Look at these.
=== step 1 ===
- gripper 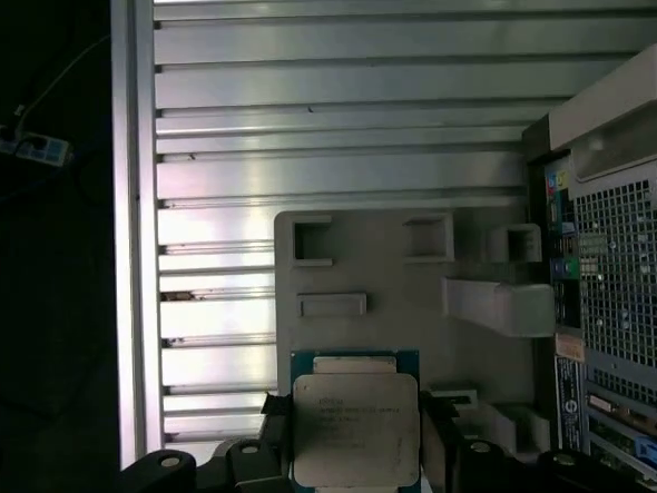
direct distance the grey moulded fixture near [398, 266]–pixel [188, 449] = 9.2 inches
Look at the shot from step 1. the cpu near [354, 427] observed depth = 5.9 inches
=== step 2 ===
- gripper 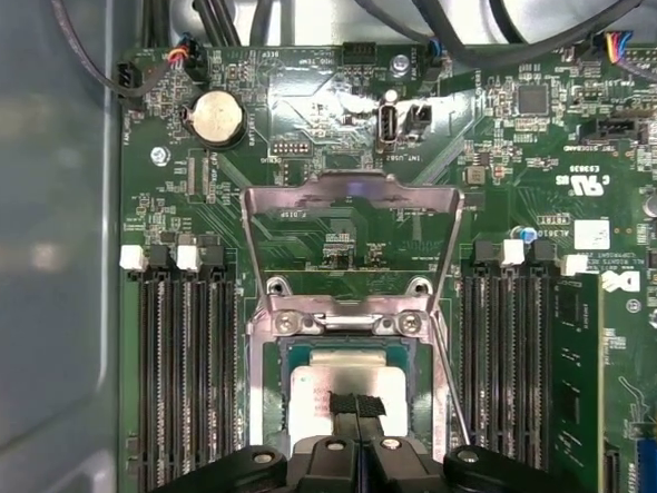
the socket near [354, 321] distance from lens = 6.3 inches
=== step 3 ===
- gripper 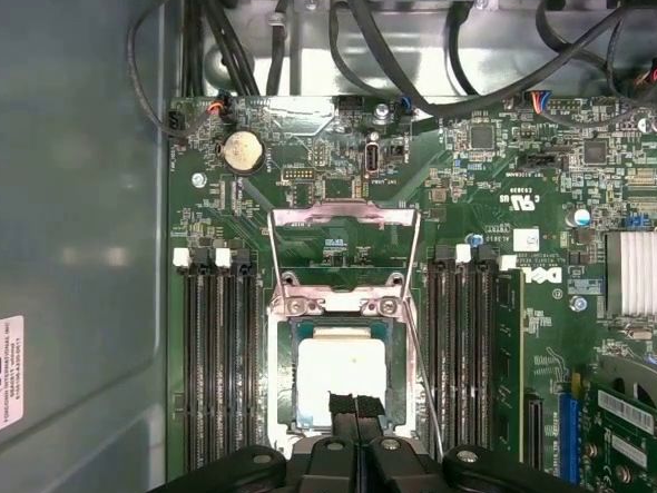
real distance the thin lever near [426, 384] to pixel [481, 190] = 4.1 inches
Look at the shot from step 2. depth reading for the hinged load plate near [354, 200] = 6.8 inches
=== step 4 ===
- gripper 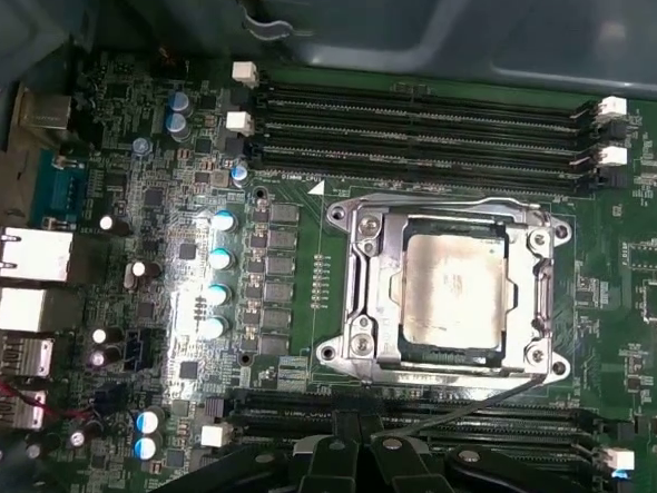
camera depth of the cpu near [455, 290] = 6.8 inches
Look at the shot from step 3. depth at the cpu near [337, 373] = 8.6 inches
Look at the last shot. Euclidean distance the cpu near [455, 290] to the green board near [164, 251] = 4.6 inches
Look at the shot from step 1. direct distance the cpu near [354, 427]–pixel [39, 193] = 50.9 inches
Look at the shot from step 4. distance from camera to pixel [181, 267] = 7.0 inches
